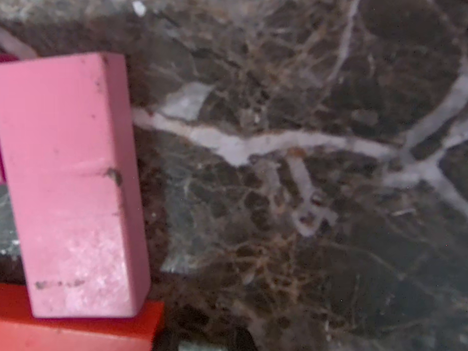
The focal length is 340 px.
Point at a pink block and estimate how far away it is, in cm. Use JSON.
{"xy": [59, 100], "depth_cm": 7.7}
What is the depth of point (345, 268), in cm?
9.2
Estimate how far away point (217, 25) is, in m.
0.084
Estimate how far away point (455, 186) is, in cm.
8.5
